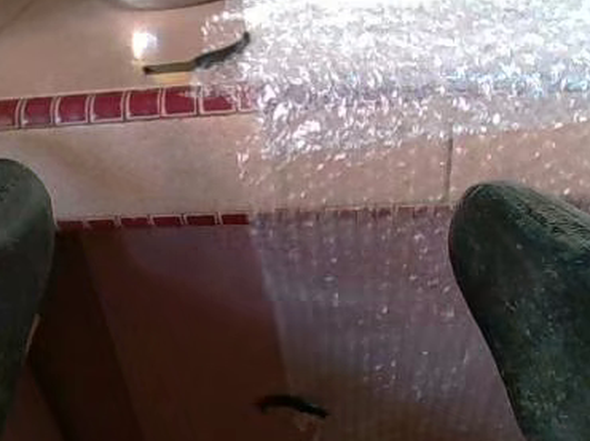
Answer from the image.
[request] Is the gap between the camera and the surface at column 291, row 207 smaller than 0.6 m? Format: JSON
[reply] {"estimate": true}
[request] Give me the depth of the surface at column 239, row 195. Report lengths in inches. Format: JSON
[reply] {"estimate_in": 13.6}
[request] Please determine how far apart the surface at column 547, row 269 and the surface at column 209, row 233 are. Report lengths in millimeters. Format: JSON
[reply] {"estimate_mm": 314}
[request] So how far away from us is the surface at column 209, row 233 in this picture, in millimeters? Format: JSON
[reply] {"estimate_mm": 384}
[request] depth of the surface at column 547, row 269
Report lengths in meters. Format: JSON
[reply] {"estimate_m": 0.081}
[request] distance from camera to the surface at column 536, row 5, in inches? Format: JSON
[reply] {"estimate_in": 12.6}
